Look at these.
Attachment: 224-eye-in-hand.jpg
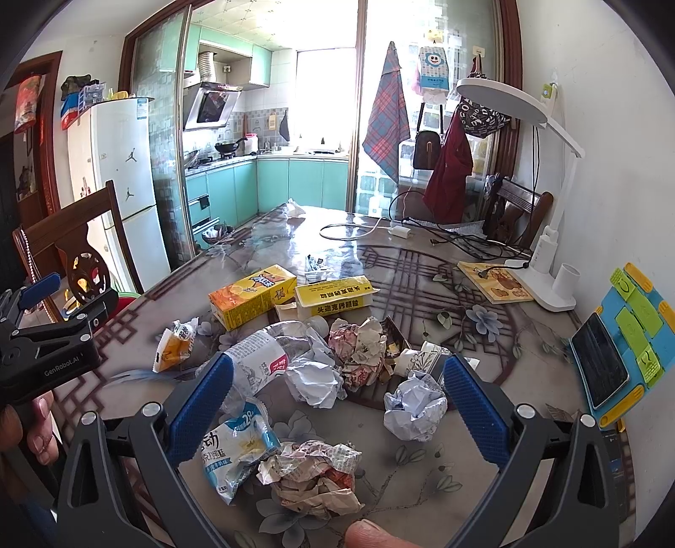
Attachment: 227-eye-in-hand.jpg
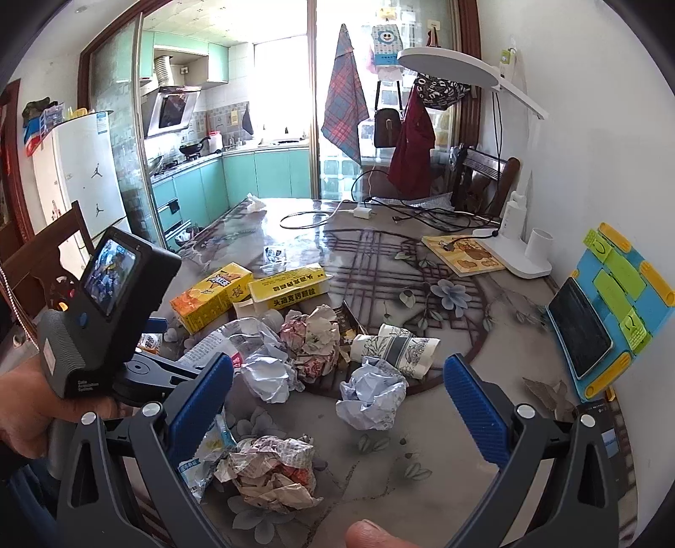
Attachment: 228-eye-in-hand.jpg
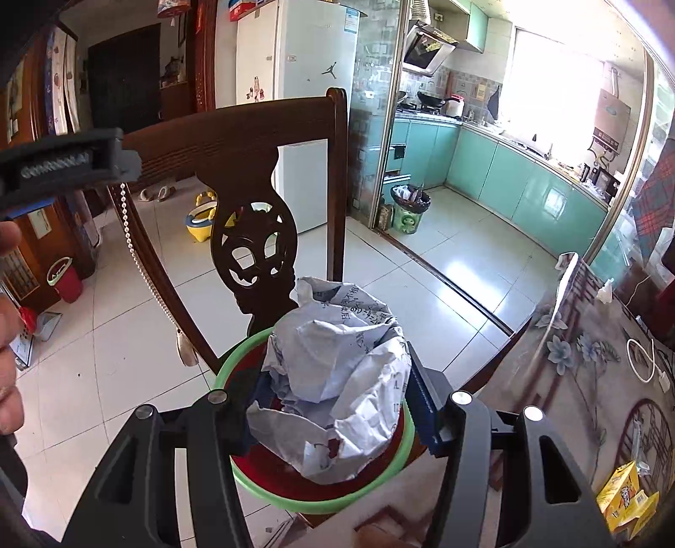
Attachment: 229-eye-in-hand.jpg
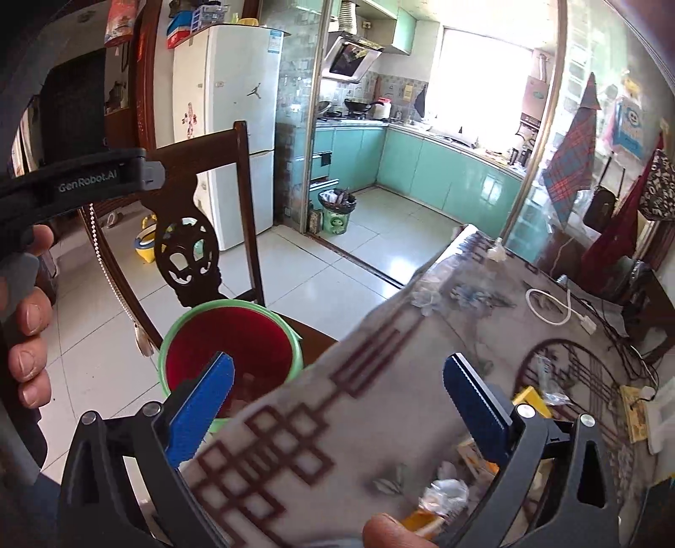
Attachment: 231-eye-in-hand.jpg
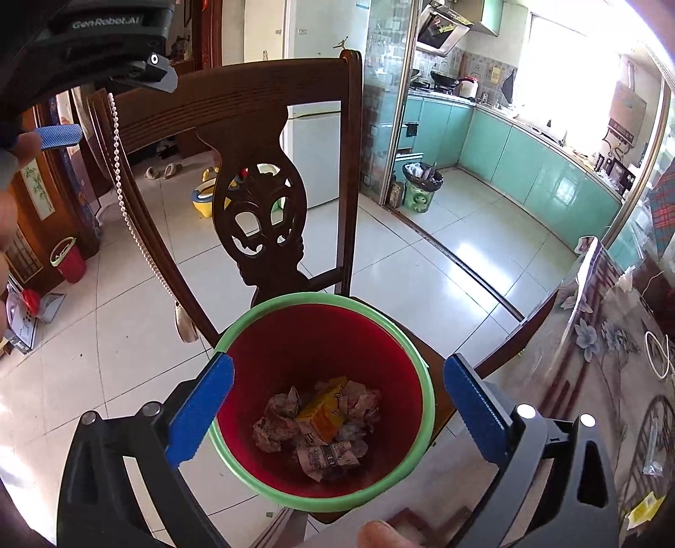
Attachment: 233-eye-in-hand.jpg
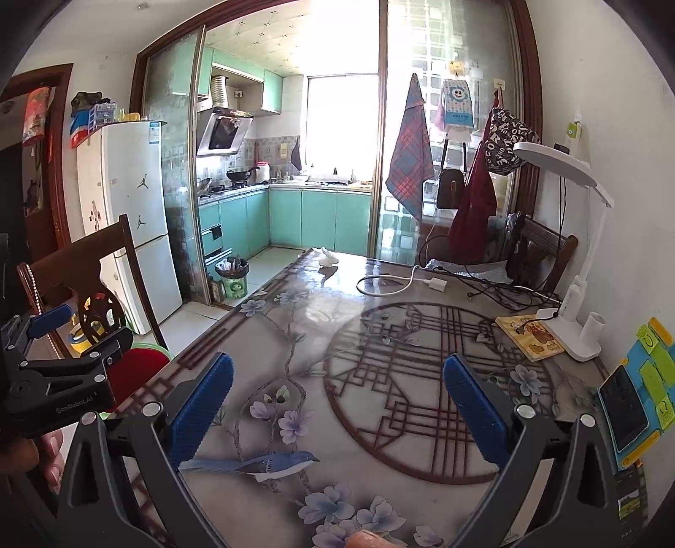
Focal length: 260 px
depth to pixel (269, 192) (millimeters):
2818
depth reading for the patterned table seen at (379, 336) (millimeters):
473
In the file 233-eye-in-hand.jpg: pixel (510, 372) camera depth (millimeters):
375
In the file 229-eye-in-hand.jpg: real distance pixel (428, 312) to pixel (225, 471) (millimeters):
353
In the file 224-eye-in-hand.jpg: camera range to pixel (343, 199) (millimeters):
2711
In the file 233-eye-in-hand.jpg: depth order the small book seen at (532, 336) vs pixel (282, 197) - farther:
pixel (282, 197)
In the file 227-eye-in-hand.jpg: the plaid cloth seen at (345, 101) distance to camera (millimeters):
934
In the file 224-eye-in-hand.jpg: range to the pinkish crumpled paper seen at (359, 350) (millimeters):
264
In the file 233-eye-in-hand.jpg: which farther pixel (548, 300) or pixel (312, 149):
pixel (312, 149)
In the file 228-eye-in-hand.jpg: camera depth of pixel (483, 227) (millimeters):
1989
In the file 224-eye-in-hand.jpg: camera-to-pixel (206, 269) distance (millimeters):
480
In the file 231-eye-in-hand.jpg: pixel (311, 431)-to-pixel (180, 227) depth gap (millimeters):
1089
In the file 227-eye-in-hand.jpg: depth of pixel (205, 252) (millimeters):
532
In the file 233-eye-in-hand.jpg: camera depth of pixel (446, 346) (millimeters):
447
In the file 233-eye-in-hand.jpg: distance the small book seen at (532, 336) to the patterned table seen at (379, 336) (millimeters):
354
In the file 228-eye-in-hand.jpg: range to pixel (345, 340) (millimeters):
97
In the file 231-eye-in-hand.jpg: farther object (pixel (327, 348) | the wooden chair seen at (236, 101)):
pixel (327, 348)
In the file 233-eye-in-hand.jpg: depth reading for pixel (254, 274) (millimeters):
2391
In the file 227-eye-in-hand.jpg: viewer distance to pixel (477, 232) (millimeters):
566
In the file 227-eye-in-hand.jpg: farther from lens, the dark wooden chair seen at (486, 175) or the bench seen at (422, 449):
dark wooden chair
